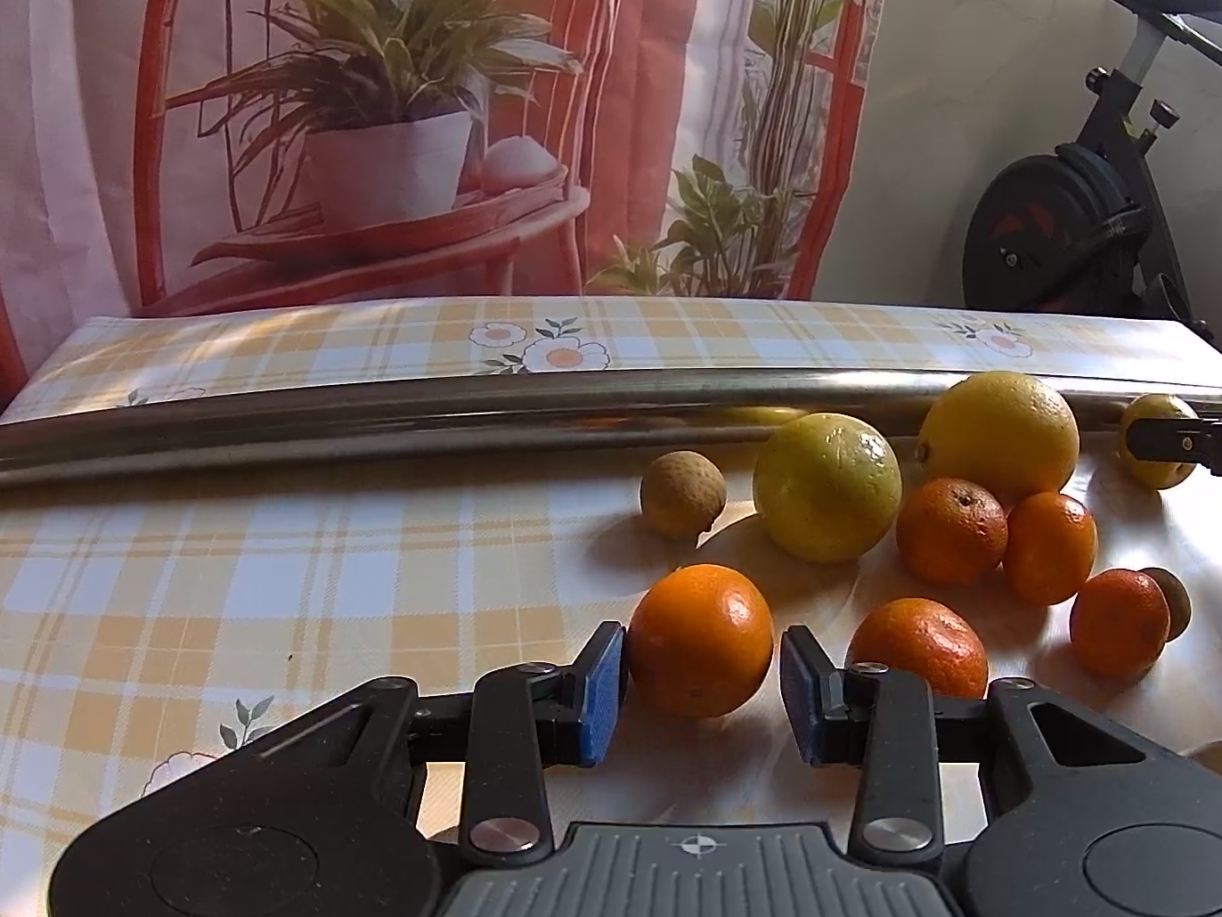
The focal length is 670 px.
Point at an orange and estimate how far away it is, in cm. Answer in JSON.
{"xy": [700, 638], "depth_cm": 14.7}
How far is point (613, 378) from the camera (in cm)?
22.9
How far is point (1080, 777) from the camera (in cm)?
6.4
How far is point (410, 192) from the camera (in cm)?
45.4
